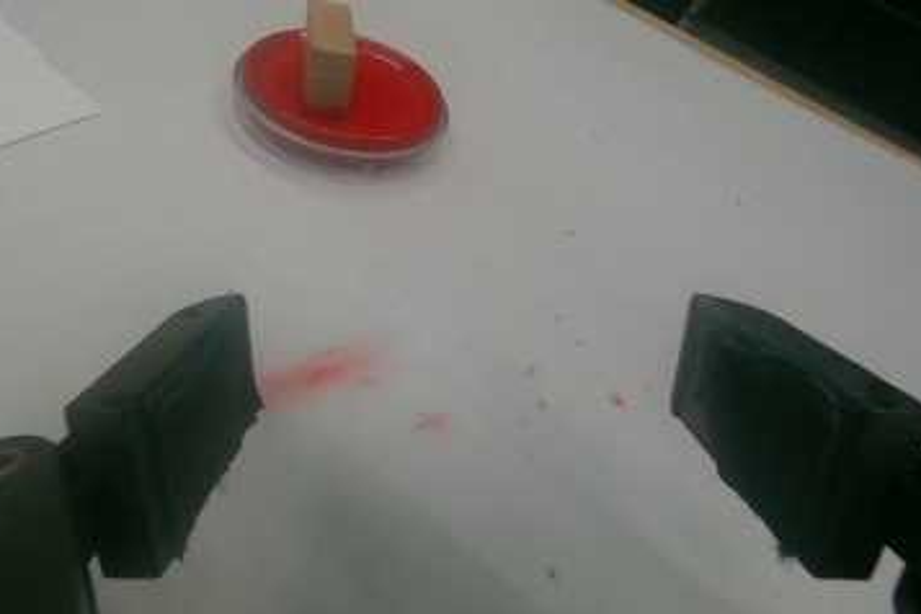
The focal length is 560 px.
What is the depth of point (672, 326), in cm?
19.4
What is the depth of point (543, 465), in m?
0.146
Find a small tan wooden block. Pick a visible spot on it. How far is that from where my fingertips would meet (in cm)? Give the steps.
Where the fingertips would meet: pixel (463, 342), depth ≈ 11.2 cm
Small tan wooden block: pixel (331, 37), depth ≈ 17.9 cm
Ahead = object depth - fingertip depth = 17.9 - 11.2 = 6.7 cm
Right of the fingertips ≈ -3.7 cm
Down from the fingertips ≈ -9.3 cm
Total distance = √(ahead² + right² + down²) = √(6.7² + (-3.7)² + (-9.3)²) = 12.0 cm
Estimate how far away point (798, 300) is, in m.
0.226
